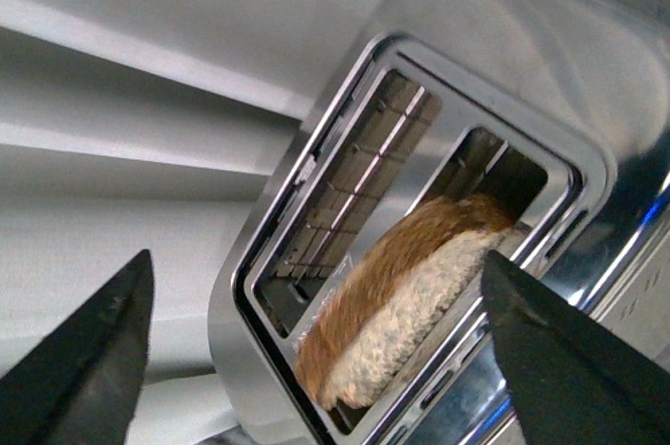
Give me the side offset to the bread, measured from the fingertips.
right: 4.5 cm

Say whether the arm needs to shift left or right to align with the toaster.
right

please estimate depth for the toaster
20.3 cm

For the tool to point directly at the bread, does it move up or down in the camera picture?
down

